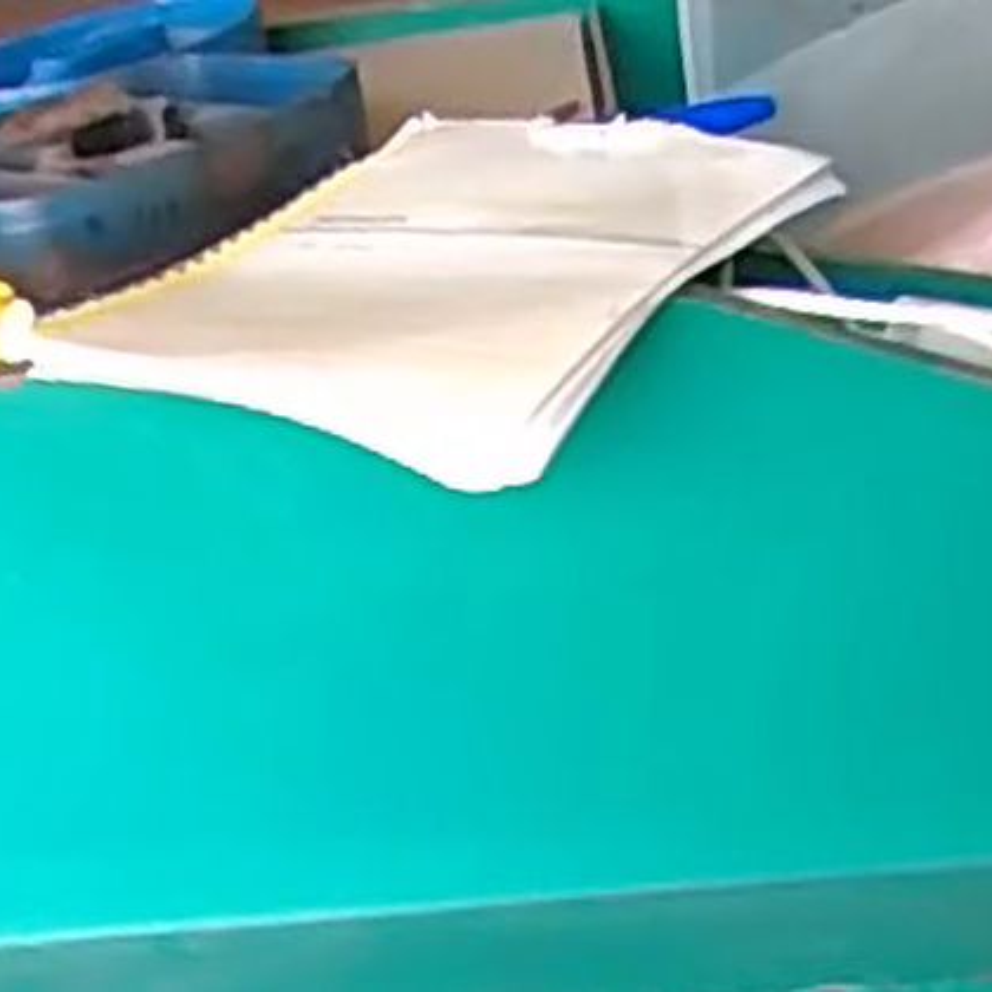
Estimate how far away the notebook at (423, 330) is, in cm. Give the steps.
Edge pixels: (8, 335), (838, 183)
True size ≈ 22.2 cm
Apparent size = sqrt((838 - 8)^2 + (335 - 183)^2) = 844 px
Focal length ≈ 1880 px
Distance from the camera = focal length * true size / apparent size = 1880 * 22.2 / 844 = 49.5 cm
